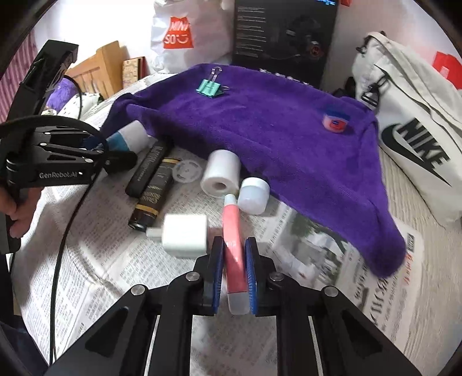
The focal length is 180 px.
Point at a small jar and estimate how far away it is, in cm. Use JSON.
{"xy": [254, 193], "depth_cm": 13.1}
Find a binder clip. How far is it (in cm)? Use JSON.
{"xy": [209, 88], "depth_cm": 25.0}
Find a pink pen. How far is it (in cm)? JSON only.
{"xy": [234, 261], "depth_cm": 10.1}
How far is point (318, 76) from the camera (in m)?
0.267
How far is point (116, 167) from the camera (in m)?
0.147
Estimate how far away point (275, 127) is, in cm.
20.7
